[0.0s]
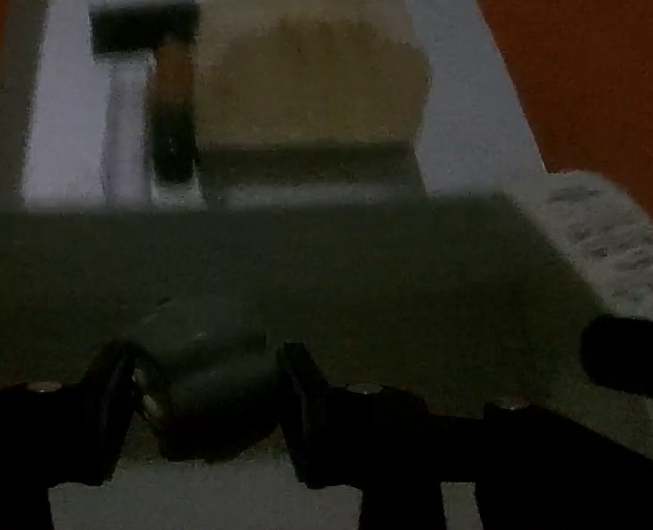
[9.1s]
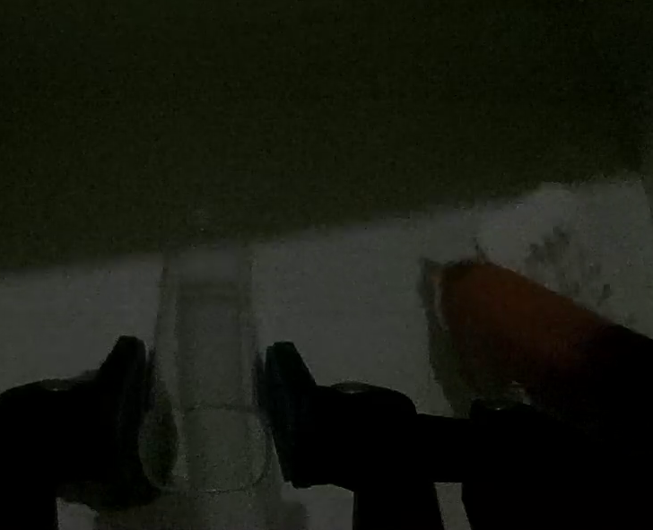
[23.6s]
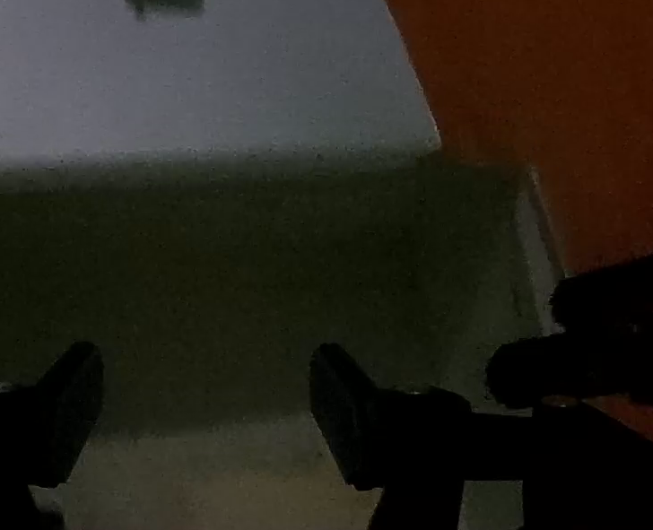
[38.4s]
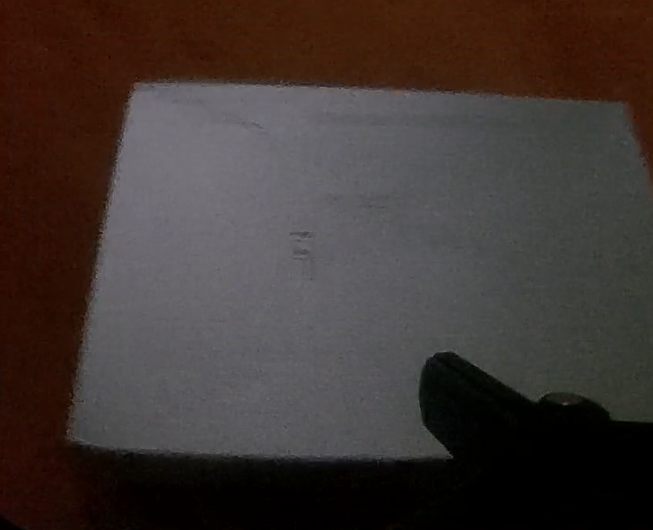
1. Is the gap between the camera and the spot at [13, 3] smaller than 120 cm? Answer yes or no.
yes
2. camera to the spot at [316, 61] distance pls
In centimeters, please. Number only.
58.2
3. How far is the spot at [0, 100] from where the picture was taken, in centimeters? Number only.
53.7
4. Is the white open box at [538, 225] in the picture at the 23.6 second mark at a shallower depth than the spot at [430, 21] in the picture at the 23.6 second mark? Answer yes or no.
yes
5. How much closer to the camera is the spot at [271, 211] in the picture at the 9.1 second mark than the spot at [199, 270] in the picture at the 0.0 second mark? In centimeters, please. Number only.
8.4
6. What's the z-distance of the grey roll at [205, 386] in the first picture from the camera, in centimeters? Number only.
13.1
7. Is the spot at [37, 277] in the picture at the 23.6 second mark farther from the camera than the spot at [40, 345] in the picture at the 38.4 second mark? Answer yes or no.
no
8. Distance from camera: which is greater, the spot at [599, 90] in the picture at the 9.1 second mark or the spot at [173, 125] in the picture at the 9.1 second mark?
spot at [599, 90] in the picture at the 9.1 second mark
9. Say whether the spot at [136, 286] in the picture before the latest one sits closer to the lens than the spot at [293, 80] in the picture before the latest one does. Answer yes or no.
yes
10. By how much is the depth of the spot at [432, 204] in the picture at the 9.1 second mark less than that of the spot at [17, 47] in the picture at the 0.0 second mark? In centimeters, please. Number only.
19.3
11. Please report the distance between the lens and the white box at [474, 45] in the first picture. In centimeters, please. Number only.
48.5
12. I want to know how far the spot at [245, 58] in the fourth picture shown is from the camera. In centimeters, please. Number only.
58.0
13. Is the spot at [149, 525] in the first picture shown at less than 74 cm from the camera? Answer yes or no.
yes
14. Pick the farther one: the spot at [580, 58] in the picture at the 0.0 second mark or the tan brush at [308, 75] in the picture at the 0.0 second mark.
spot at [580, 58] in the picture at the 0.0 second mark
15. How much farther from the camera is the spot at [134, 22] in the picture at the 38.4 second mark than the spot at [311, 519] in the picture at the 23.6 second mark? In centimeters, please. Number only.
26.2
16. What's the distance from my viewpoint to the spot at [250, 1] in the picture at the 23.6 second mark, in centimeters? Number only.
44.0
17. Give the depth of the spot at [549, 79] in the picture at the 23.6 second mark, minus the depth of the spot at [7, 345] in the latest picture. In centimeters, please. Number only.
16.5
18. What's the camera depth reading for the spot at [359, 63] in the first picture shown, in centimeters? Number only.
36.2
